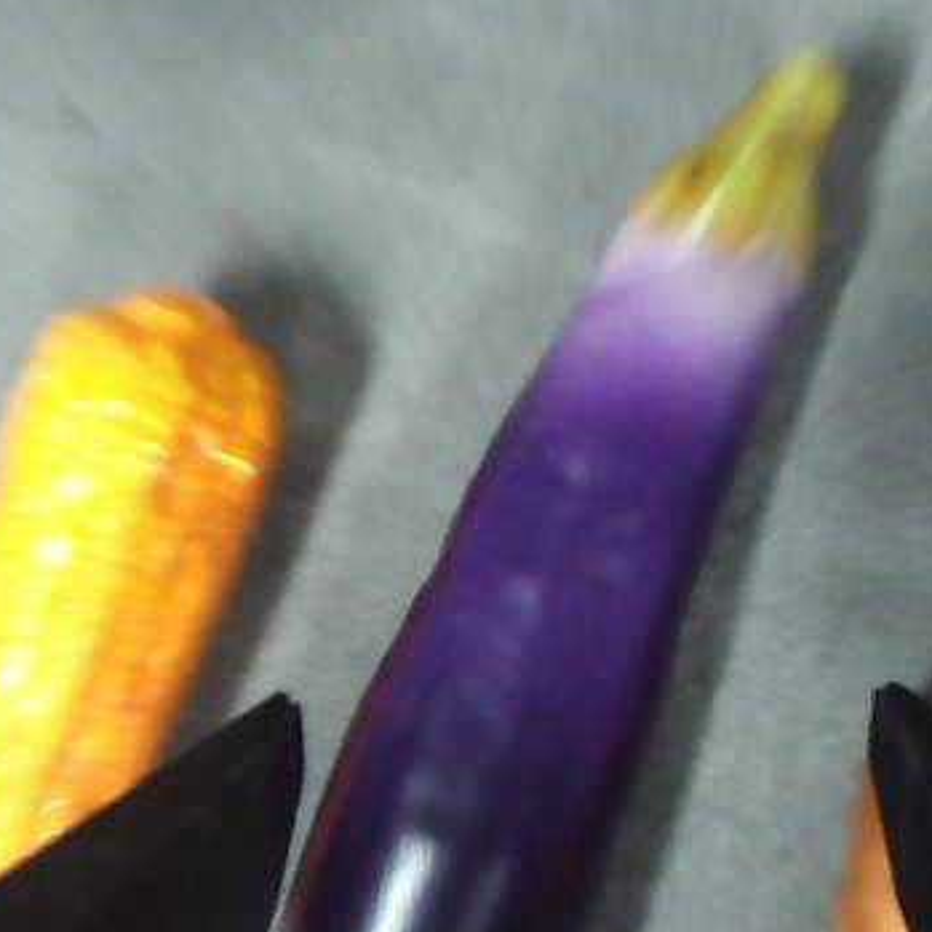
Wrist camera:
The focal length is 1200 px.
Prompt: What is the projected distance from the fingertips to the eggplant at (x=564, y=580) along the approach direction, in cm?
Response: Estimated 5.7 centimeters.

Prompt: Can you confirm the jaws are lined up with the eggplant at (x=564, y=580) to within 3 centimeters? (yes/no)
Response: Yes.

